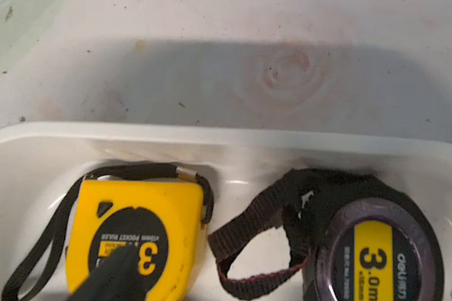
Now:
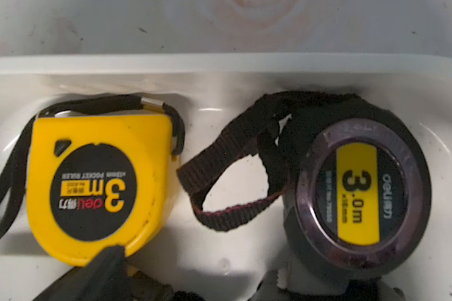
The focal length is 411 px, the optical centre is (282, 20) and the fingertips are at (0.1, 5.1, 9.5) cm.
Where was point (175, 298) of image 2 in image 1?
out of view
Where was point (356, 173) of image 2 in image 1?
[372, 251]
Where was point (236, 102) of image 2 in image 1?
[262, 176]
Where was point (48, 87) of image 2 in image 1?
[96, 151]
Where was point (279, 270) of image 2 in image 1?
out of view
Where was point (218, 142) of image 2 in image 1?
[248, 211]
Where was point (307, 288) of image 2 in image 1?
out of view
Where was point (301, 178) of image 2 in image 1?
[321, 253]
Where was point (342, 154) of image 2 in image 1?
[360, 231]
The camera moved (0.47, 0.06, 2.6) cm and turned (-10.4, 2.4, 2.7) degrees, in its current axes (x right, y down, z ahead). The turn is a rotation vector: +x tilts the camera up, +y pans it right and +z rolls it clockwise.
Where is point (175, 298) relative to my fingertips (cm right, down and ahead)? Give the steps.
Same point in image 1: out of view, so can't triangulate
Depth ~ 17.1 cm
Right of the camera ~ -4.5 cm
Down from the camera ~ 10.8 cm
From the fingertips = (right, down, depth) - fingertips = (-4.5, 10.8, 17.1) - (0.1, 5.1, 9.5) = (-4.6, 5.7, 7.6) cm
Is that point where the fingertips would close? no
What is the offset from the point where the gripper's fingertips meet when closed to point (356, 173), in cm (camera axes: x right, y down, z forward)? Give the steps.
Same point in image 1: (372, 251)
Lens distortion: small, but non-square pixels can throw off triangulation
Depth ~ 15.3 cm
Right of the camera ~ 2.7 cm
Down from the camera ~ 5.3 cm
From the fingertips = (right, down, depth) - fingertips = (2.7, 5.3, 15.3) - (0.1, 5.1, 9.5) = (2.6, 0.2, 5.8) cm
Is that point where the fingertips would close? no
